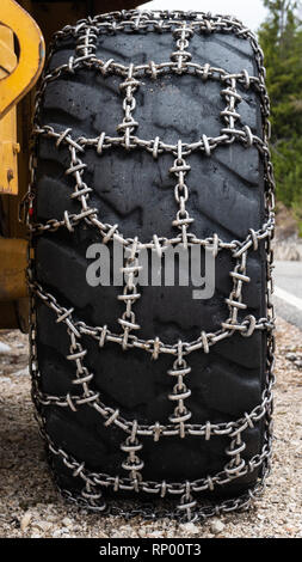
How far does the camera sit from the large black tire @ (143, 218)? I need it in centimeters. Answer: Looking through the camera, the large black tire @ (143, 218) is about 309.9 cm away.
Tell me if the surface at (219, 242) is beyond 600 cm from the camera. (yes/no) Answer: No.
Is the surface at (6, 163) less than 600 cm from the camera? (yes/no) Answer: Yes.
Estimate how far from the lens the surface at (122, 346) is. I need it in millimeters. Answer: The depth of the surface at (122, 346) is 3089 mm.
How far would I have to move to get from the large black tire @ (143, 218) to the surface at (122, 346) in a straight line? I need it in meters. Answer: The distance of the large black tire @ (143, 218) from the surface at (122, 346) is about 0.396 m.
